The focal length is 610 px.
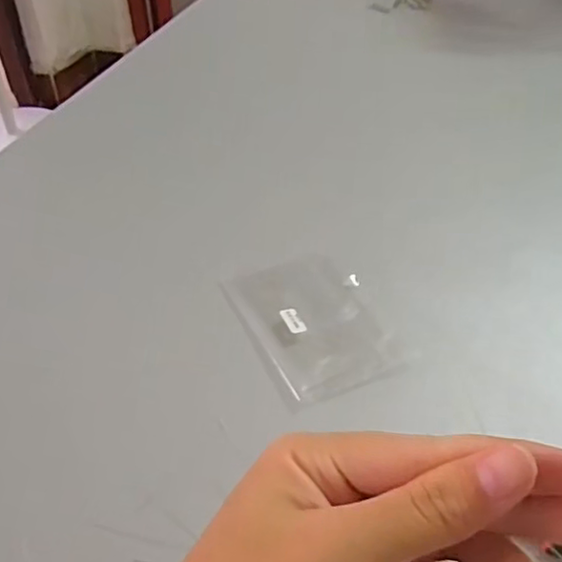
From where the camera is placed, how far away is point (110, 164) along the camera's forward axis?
0.557 m

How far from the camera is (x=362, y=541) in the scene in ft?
0.482

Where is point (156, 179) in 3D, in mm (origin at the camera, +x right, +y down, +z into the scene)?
(-116, -94, 575)

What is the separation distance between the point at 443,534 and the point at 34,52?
2079mm

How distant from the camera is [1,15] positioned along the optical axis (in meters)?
1.810

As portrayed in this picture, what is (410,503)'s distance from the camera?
152 mm

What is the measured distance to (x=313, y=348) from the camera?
344 mm

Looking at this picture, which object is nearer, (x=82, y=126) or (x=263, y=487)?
(x=263, y=487)

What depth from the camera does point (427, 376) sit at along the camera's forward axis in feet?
1.105

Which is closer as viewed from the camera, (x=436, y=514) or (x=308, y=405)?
(x=436, y=514)

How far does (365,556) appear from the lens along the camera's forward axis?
0.481ft

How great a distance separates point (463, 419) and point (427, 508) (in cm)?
17.6

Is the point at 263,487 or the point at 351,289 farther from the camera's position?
the point at 351,289

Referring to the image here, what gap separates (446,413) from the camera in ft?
1.042

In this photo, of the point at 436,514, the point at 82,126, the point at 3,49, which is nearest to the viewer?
the point at 436,514

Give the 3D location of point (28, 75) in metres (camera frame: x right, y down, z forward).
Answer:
(-0.794, -0.644, 1.946)

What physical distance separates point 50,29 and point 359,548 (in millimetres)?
2059

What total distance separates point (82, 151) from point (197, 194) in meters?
0.109

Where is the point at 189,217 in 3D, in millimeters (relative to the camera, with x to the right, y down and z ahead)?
(-86, -60, 580)

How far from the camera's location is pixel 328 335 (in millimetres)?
351

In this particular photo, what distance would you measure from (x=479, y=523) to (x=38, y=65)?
208.4cm

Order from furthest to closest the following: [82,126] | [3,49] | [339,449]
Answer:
1. [3,49]
2. [82,126]
3. [339,449]

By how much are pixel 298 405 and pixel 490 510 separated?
6.72 inches
